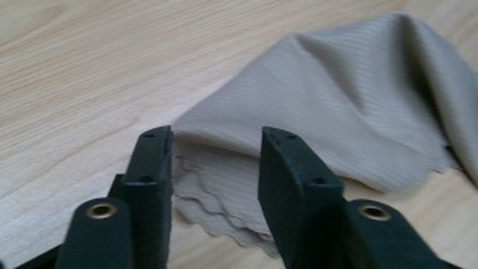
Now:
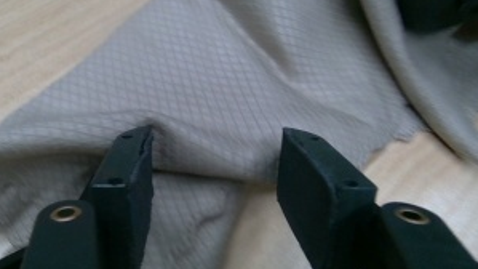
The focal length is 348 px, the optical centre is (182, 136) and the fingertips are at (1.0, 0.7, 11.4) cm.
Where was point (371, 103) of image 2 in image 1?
[421, 141]
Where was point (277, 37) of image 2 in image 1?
[356, 88]
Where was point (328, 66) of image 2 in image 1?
[391, 113]
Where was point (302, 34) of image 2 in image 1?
[375, 88]
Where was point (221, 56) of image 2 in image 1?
[318, 95]
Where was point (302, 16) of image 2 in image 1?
[376, 77]
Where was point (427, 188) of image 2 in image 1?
[455, 207]
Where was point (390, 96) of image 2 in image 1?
[436, 139]
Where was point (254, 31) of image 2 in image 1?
[340, 82]
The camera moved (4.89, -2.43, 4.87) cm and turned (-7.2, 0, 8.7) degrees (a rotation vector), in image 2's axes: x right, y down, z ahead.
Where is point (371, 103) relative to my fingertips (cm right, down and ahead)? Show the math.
Same point in image 1: (421, 141)
Lens distortion: small
Without the rotation = (421, 141) rotated by (7.2, 0, -8.7) degrees = (419, 60)
Parallax in x = 419 - 371 = 48 px
Pixels from centre = 419 - 182 = 237 px
Depth = (focal length * move right - pixels from centre * move ahead) / parallax = (348 * 4.89 - 237 * 4.87) / 48 = (1701.72 - 1154.19) / 48 = 547.53 / 48 = 11.4 cm
Right of the camera = (x - centre x) * depth / focal length = (371 - 182) * 11.4 / 348 = 6.2 cm
Down from the camera = (y - centre y) * depth / focal length = (103 - 136) * 11.4 / 348 = -1.1 cm
From the fingertips = (right, down, depth) - fingertips = (6.2, -1.1, 11.4) - (1.0, 0.7, 11.4) = (5.2, -1.8, 0.0) cm
Would closing now pinch that exact spot? no
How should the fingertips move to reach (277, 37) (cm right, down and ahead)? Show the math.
Same point in image 1: (356, 88)
Lens distortion: small
Without the rotation = (356, 88) rotated by (7.2, 0, -8.7) degrees = (348, 16)
Parallax in x = 348 - 277 = 71 px
Pixels from centre = 348 - 182 = 166 px
Depth = (focal length * move right - pixels from centre * move ahead) / parallax = (348 * 4.89 - 166 * 4.87) / 71 = (1701.72 - 808.42) / 71 = 893.3 / 71 = 12.6 cm
Right of the camera = (x - centre x) * depth / focal length = (277 - 182) * 12.6 / 348 = 3.4 cm
Down from the camera = (y - centre y) * depth / focal length = (37 - 136) * 12.6 / 348 = -3.6 cm
From the fingertips = (right, down, depth) - fingertips = (3.4, -3.6, 12.6) - (1.0, 0.7, 11.4) = (2.4, -4.3, 1.2) cm
Would closing now pinch that exact spot? no
